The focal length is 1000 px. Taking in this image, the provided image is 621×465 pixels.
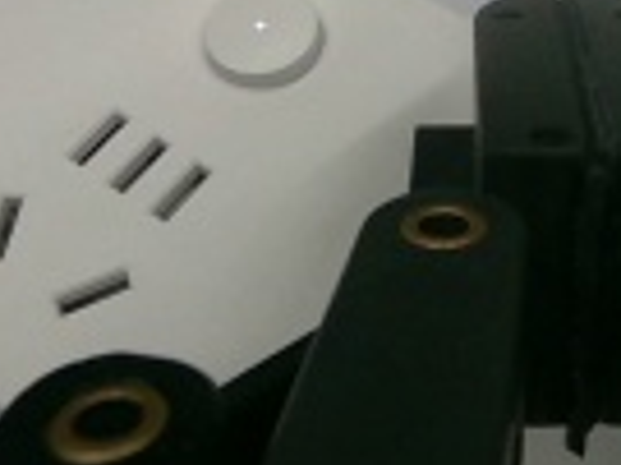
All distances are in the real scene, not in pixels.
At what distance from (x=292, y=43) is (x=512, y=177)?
0.159 ft

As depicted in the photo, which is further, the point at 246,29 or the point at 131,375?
the point at 246,29

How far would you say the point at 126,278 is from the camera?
0.11 m

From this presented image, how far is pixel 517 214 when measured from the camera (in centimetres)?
8.1

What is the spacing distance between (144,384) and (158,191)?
0.168 feet

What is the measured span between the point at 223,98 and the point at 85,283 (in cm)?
2.6

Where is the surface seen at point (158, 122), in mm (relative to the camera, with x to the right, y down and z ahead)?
(-17, -13, 121)

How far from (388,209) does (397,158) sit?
37 millimetres

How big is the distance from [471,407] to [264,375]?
20mm

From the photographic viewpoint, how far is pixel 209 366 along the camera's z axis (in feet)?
0.35

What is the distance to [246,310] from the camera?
10.8 centimetres

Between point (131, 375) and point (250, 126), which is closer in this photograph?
point (131, 375)

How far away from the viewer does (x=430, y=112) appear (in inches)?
4.59

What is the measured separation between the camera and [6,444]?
0.212ft

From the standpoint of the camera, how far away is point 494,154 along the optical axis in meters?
0.08

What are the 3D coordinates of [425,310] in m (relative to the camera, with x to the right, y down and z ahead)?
(0.008, 0.005, 0.067)

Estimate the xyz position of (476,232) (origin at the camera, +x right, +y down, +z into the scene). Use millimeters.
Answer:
(13, 0, 74)

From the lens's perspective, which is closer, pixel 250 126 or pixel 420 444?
pixel 420 444

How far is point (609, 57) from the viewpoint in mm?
92

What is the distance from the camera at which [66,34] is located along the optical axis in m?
0.13
